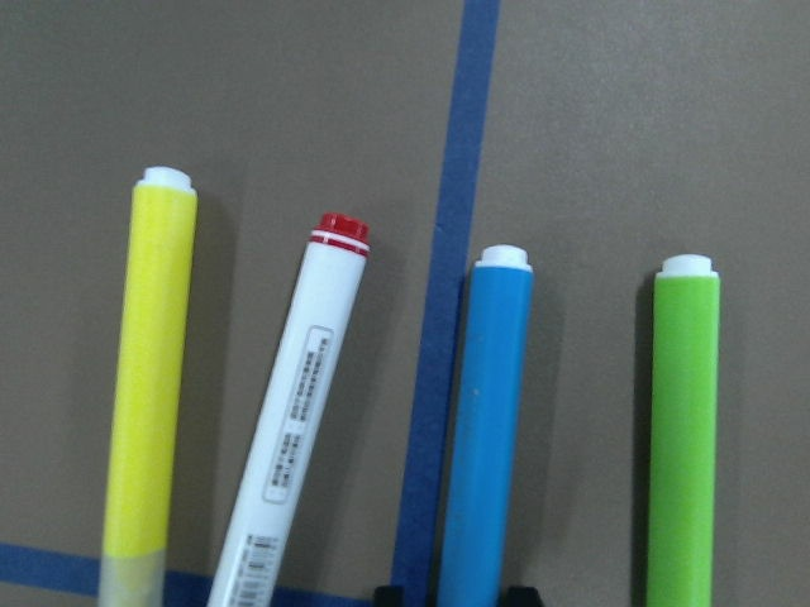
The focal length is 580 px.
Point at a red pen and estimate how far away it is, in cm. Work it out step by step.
Position in the image: (298, 443)
Opposite edges: (261, 406), (320, 423)
Span in the image = sqrt((320 - 261)**2 + (423 - 406)**2) = 61 px
Physical span ~ 1.5 cm
Distance from the camera = focal length * physical span / span in the image = 580 * 1.5 / 61 = 14.3 cm
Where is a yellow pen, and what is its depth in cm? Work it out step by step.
Position in the image: (148, 380)
Opposite edges: (115, 385), (180, 391)
Span in the image = sqrt((180 - 115)**2 + (391 - 385)**2) = 65 px
Physical span ~ 1.6 cm
Distance from the camera = focal length * physical span / span in the image = 580 * 1.6 / 65 = 14.3 cm
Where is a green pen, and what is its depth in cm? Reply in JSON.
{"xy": [685, 429], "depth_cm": 14.6}
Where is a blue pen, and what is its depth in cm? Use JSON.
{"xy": [487, 416], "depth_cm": 14.4}
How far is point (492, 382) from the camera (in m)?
0.14
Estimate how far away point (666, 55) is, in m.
0.16
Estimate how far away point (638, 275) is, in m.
0.16
